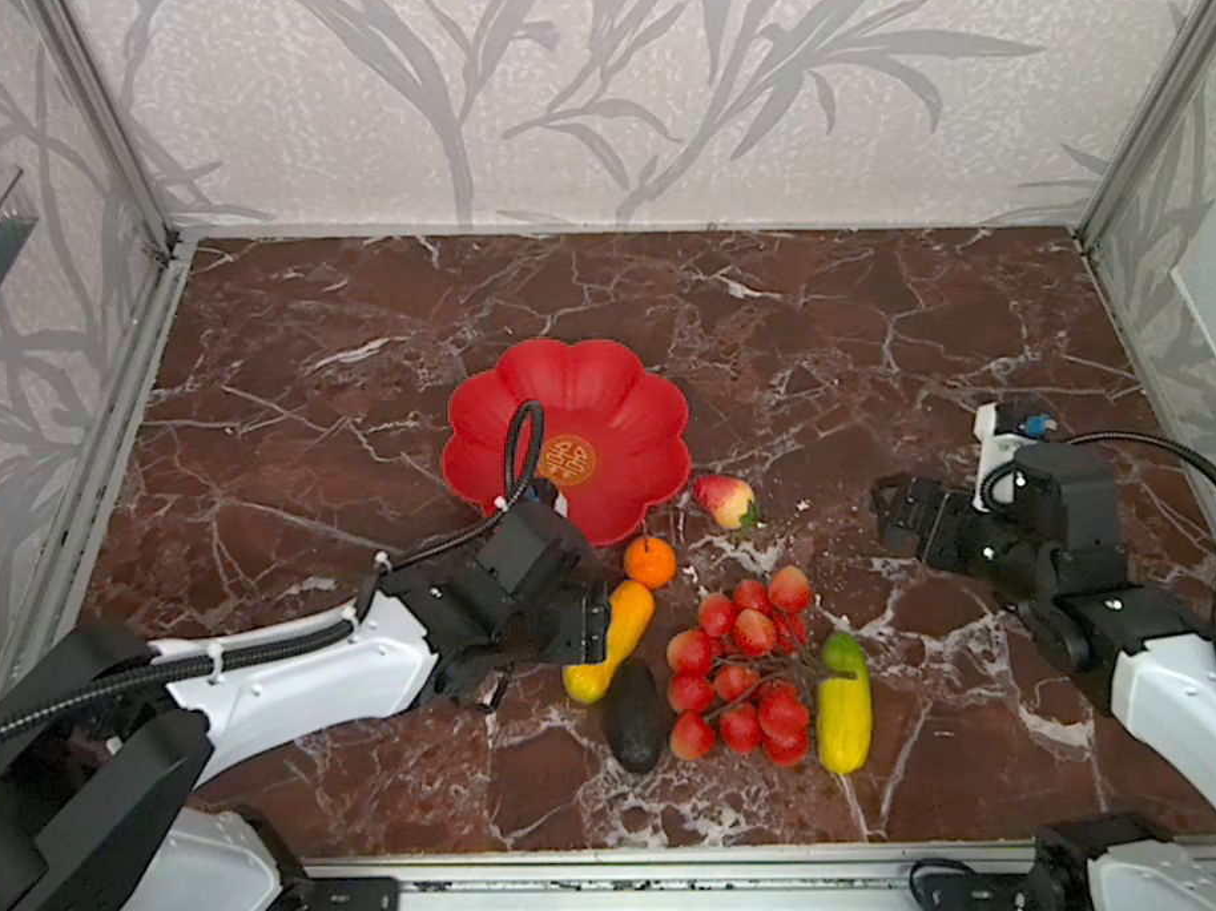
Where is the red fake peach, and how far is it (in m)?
(732, 502), 0.949 m
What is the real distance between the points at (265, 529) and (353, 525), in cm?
8.7
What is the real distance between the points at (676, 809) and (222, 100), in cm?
87.8
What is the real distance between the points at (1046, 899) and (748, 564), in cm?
36.3
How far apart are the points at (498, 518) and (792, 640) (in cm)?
31.3
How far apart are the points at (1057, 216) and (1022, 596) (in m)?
0.724
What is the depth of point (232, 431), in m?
1.051
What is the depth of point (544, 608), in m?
0.717
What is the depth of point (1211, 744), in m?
0.529
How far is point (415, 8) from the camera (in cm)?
103.9
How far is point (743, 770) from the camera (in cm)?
83.6
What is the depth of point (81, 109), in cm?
108.1
